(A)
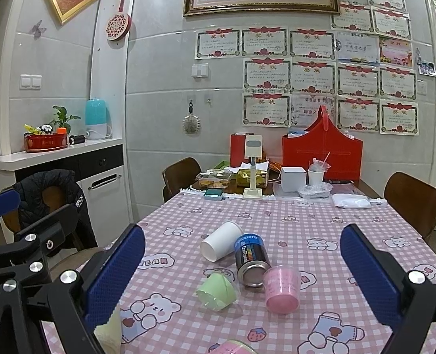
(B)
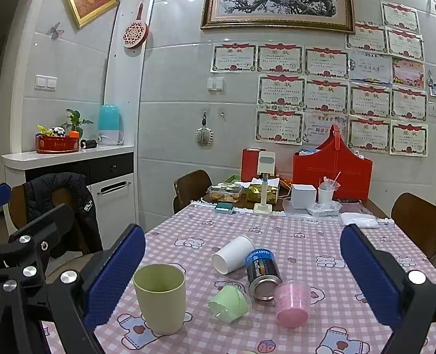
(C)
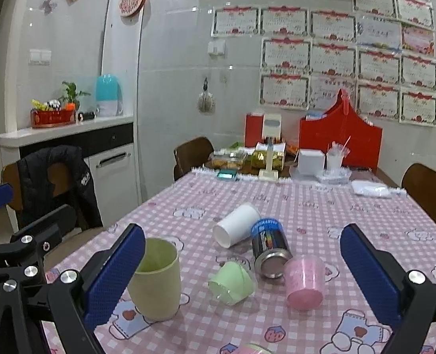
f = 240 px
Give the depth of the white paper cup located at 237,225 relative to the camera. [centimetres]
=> 47.7cm.
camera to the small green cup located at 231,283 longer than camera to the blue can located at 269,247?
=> No.
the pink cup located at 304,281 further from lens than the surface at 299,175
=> No.
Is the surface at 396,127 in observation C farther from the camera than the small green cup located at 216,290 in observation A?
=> Yes.
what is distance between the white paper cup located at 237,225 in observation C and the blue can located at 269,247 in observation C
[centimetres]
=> 10.9cm.
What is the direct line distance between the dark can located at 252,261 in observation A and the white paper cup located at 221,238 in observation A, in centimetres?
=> 12.1cm.
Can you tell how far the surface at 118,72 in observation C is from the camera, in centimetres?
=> 152.2cm.
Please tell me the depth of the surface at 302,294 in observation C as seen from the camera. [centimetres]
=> 30.1cm.
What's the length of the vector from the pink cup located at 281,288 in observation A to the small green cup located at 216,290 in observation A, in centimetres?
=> 10.2cm.
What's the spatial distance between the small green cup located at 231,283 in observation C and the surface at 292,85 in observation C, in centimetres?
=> 118.2cm.
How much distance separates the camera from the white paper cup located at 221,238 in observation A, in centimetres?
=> 53.0cm.
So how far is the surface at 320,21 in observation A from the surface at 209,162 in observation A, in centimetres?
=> 111.3cm.
